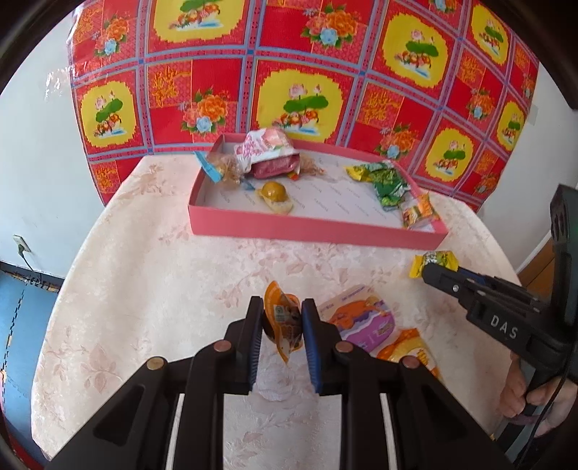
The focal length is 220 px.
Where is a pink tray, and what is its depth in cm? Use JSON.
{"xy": [318, 237], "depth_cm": 19.7}
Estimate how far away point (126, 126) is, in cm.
23.6
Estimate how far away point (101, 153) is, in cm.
25.6
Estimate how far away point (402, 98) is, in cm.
23.1
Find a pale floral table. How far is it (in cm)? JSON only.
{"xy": [152, 260], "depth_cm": 16.3}
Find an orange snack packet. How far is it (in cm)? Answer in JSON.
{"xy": [281, 317], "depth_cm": 10.6}
